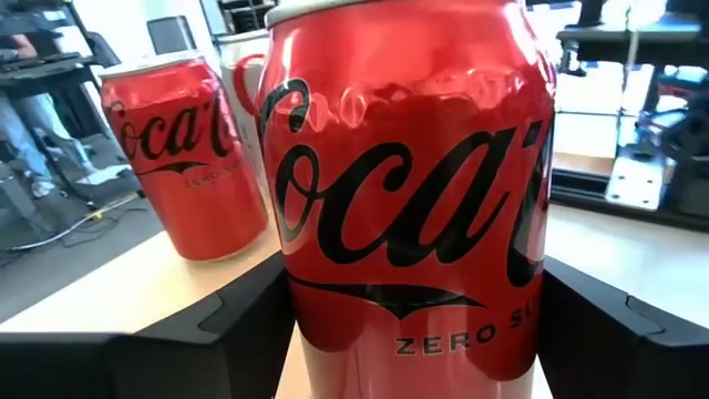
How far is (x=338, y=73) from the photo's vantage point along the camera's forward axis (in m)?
0.061

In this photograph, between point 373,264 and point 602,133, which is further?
point 602,133

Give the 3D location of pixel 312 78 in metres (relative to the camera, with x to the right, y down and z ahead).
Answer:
(-0.008, -0.022, 0.063)

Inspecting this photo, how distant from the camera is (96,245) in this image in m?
2.111

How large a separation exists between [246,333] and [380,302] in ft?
0.091

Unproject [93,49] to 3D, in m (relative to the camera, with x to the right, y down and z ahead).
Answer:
(-1.751, -1.018, 2.350)

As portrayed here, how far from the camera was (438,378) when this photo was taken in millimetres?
71

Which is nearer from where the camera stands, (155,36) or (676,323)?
(676,323)

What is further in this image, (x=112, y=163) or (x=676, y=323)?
(x=112, y=163)

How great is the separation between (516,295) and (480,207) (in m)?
0.023

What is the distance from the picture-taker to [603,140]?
2.041ft

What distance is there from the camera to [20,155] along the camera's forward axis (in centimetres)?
236.0

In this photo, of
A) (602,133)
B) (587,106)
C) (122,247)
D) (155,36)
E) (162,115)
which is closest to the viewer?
(162,115)

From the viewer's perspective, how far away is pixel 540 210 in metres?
0.070

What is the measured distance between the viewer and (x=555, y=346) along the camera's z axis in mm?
81

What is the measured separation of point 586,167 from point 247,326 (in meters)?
0.607

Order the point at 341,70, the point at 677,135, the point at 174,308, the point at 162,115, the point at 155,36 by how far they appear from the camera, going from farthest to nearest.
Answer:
the point at 155,36 → the point at 677,135 → the point at 174,308 → the point at 162,115 → the point at 341,70

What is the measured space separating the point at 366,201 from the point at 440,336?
0.099 feet

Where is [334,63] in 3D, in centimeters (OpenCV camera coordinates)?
(-0.4, -2.4, 6.1)

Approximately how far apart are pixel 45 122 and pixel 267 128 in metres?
3.331

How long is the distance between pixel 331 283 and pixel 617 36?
32.62 inches

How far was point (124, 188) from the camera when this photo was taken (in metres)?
2.683

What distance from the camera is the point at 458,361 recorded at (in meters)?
0.071
